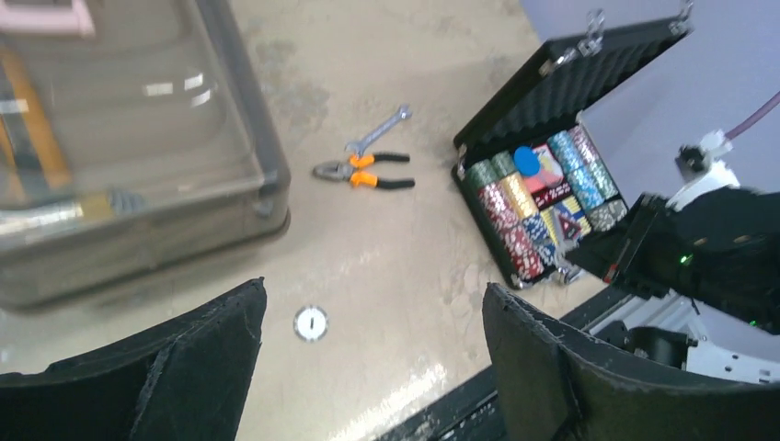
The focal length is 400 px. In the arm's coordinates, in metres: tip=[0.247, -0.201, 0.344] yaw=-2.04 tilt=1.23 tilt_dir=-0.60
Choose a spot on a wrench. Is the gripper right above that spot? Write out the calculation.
Wrench: at (356, 146)
Spot straight below the gripper: (276, 343)
Gap right in the image ≈ 0.078 m
Gap up in the image ≈ 0.265 m
Image right, in the arm's axes = (cos(yaw), sin(yaw)) = (cos(-2.04), sin(-2.04)) = (-0.452, -0.892)
Image up, in the arm's axes = (-sin(yaw), cos(yaw)) = (0.892, -0.452)
Move = gap right × image right + gap up × image up = 0.078 × (-0.452, -0.892) + 0.265 × (0.892, -0.452) = (0.201, -0.189) m
Target = tip + move = (0.247, -0.201) + (0.201, -0.189) = (0.448, -0.390) m
Length of the move = √(0.201² + (-0.189)²) = 0.276 m
Lined up (within 0.02 m)? 0.276 ≥ 0.02, so no
